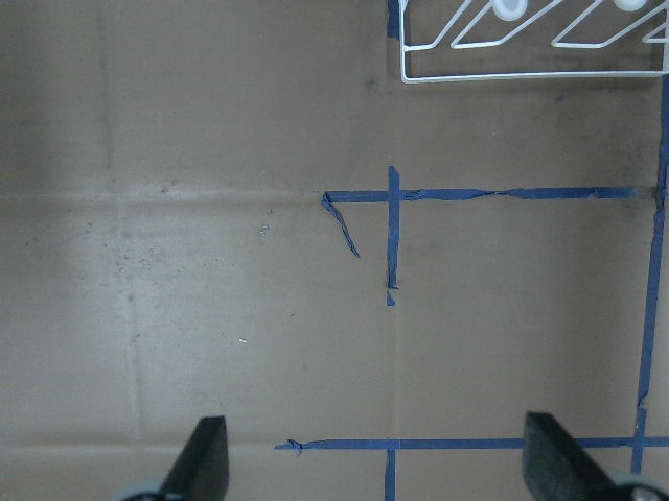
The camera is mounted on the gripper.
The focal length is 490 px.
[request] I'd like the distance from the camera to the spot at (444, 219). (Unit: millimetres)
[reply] 438 mm
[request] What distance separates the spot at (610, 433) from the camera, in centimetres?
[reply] 46.7 cm
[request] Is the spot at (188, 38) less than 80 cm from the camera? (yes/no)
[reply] Yes
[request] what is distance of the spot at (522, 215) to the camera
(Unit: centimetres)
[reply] 43.6 cm
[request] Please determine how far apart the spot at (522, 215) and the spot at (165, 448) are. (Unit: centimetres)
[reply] 40.4 cm
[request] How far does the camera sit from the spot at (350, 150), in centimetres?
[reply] 43.0 cm
